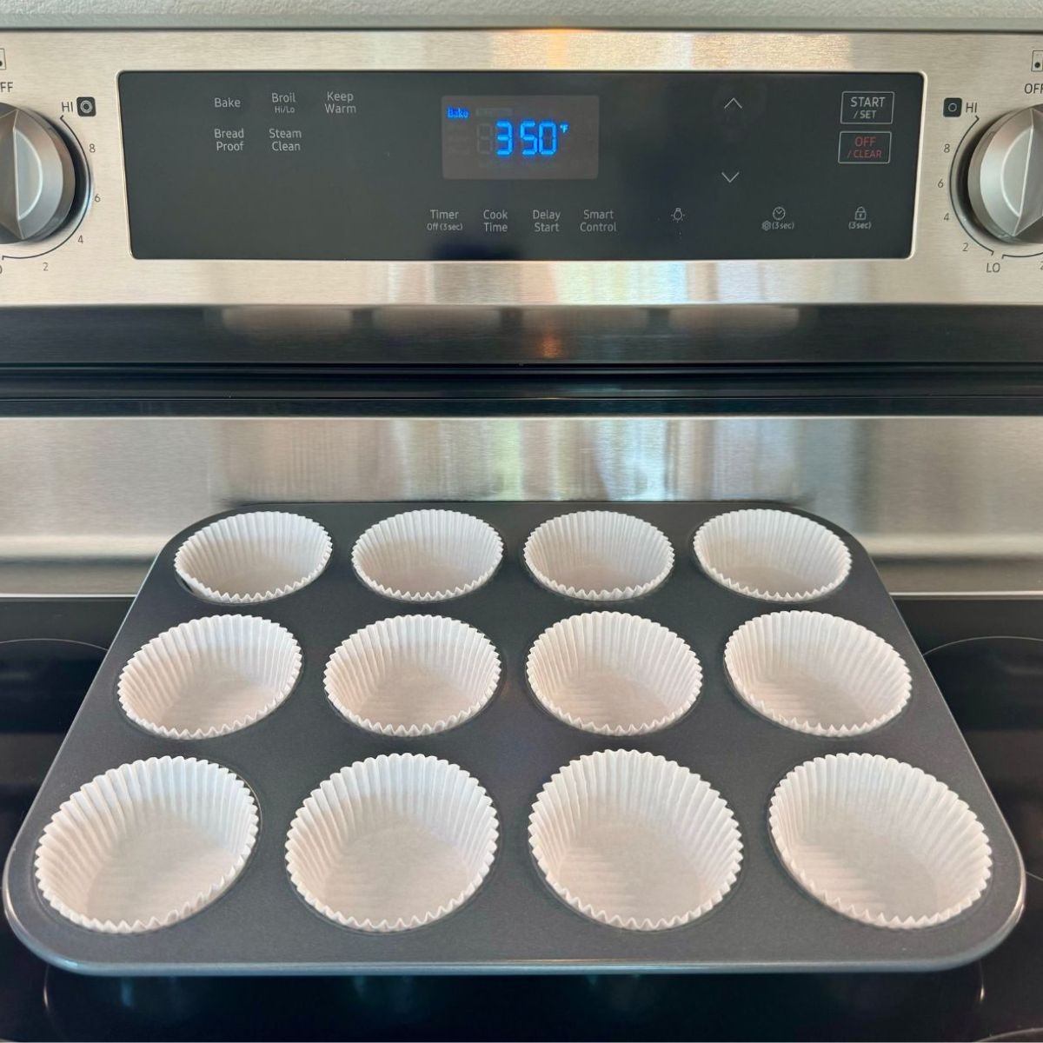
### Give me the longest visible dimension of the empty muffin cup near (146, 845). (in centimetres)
8.1

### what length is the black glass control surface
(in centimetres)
30.8

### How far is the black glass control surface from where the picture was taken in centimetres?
63.3

